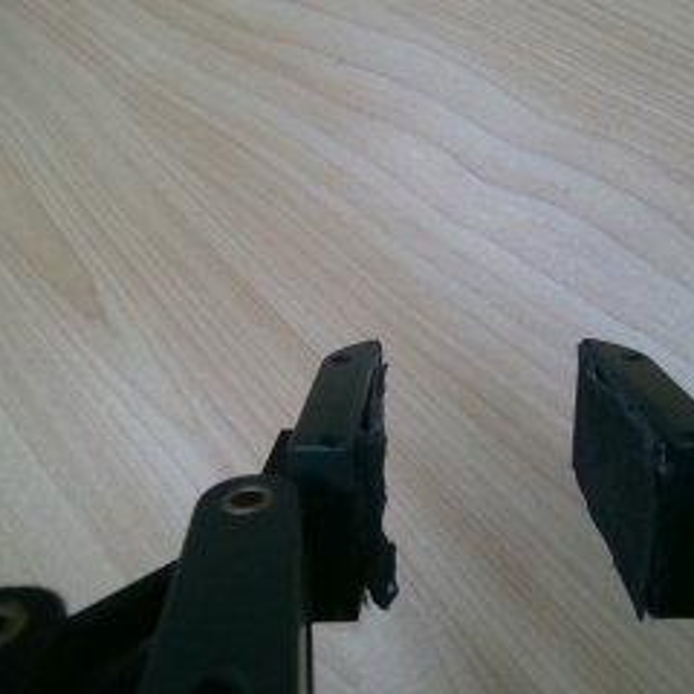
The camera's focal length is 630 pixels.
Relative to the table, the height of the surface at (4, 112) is 0 mm.
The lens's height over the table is 156 mm.
